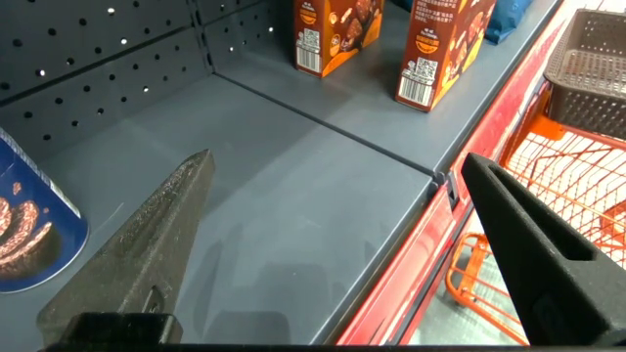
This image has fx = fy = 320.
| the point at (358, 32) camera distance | 428 mm |
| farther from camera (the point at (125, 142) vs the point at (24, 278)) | the point at (125, 142) |
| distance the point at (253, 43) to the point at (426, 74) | 264 mm |
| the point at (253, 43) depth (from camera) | 470 mm |
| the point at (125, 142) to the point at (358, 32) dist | 317 mm |
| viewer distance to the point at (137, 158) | 318 mm |
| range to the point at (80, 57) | 318 mm |
